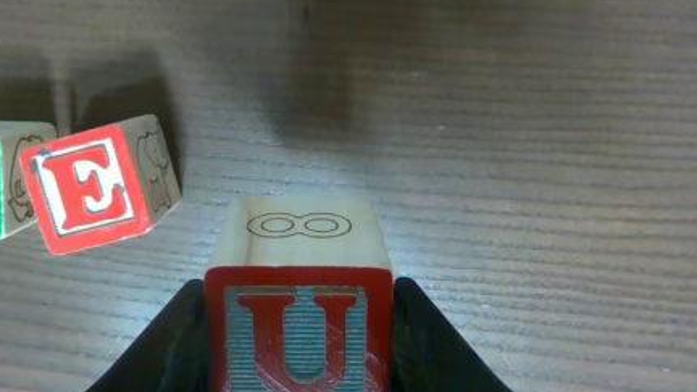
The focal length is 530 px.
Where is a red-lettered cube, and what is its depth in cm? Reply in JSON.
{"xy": [100, 179], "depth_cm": 13.7}
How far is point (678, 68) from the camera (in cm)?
15.2
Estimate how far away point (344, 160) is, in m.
0.162
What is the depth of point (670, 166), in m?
0.155
